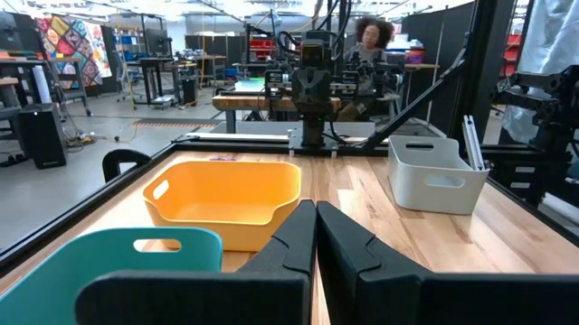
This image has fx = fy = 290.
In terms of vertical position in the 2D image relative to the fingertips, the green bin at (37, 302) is further down.
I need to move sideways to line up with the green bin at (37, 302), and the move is 0.213 m to the left.
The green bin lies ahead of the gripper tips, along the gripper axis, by 0.083 m.
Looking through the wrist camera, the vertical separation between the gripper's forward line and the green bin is 0.128 m down.
